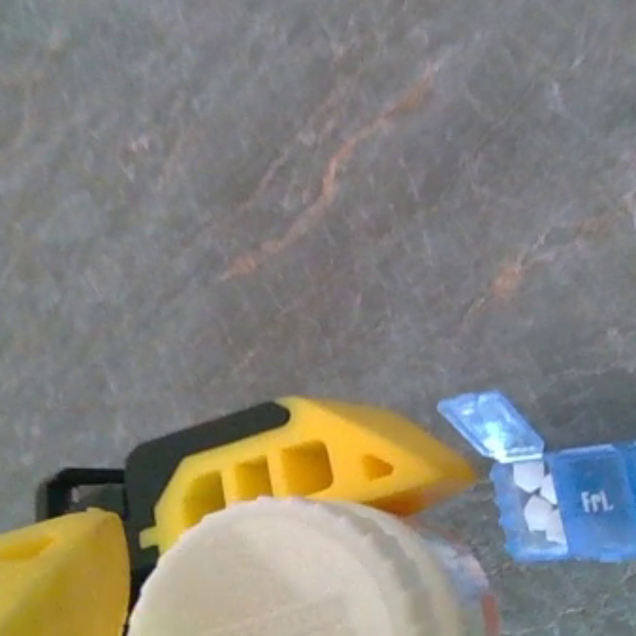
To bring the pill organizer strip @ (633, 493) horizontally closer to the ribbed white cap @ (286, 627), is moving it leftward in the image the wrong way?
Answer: No.
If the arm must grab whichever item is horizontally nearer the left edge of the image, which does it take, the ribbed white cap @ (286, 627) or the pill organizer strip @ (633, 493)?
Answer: The ribbed white cap.
